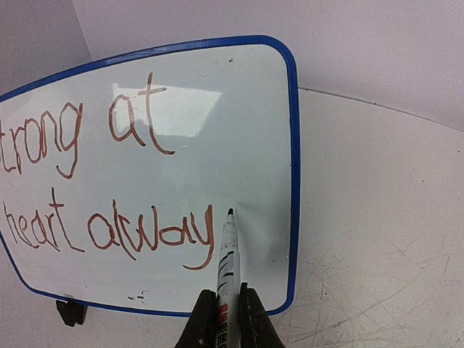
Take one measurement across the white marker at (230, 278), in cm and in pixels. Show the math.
Actual size ~ 1.0 cm
Opposite edges: (217, 278), (241, 278)
Size in pixels = 241 - 217 = 24 px
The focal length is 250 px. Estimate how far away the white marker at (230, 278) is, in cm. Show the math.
Depth = focal length * actual size / size in pixels = 250 * 1.0 / 24 = 10.4 cm
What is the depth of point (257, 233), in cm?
16.4
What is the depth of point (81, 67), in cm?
13.6
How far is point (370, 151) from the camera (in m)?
0.335
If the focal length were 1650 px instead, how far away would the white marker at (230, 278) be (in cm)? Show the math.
Depth = focal length * actual size / size in pixels = 1650 * 1.0 / 24 = 68.8 cm
